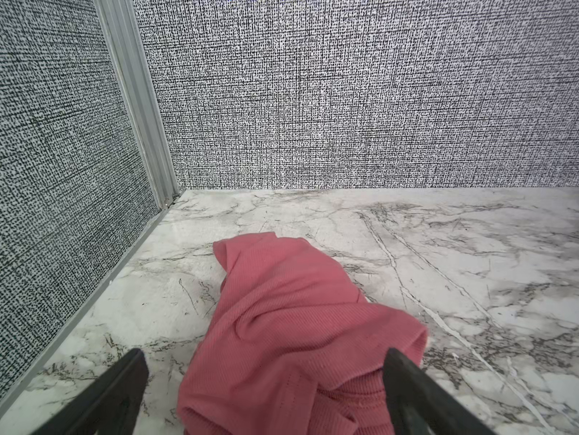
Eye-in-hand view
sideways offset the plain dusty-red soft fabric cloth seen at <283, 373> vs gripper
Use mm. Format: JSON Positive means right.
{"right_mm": 15}
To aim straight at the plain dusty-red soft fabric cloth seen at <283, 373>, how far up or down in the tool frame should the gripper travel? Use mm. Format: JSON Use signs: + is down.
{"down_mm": 58}
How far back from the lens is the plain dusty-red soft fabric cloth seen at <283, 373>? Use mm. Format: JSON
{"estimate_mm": 151}
